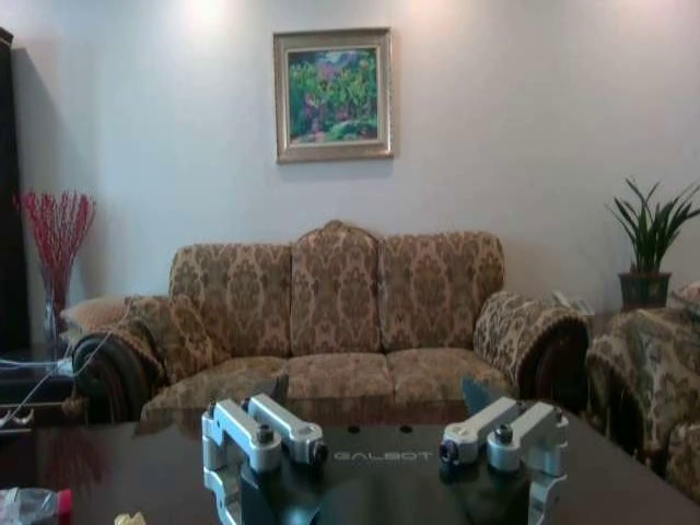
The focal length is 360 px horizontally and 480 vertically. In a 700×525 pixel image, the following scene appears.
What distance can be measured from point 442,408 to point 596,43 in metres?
2.16

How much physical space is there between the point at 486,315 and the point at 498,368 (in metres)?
0.36

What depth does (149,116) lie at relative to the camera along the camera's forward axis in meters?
2.43

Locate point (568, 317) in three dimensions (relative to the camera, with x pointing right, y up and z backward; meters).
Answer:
(0.860, -0.152, -1.419)

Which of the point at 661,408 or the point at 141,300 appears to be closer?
the point at 661,408

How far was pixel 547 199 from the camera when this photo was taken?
232.0 cm

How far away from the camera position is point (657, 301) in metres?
2.08

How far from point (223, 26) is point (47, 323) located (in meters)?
1.84

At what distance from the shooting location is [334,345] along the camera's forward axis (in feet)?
6.64

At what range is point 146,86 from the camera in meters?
2.42

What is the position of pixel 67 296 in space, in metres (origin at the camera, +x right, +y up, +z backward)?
(-1.888, -0.148, -2.326)

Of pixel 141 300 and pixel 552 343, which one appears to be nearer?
pixel 552 343

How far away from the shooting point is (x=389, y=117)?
2347mm

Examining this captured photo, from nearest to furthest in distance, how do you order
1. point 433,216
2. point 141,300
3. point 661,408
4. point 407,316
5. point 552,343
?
point 661,408, point 552,343, point 141,300, point 407,316, point 433,216

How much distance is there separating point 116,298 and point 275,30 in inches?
64.22

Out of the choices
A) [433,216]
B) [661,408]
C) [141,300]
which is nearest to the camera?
[661,408]

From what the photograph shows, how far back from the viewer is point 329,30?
2.36 meters

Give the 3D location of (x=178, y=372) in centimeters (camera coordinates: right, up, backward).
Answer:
(-81.0, -36.5, -164.0)

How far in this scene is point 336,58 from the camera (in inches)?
93.13

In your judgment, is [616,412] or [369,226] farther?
[369,226]

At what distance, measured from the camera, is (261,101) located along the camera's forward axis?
2395 millimetres

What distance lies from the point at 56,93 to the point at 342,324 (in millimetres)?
2338

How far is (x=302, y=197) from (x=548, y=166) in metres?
1.63
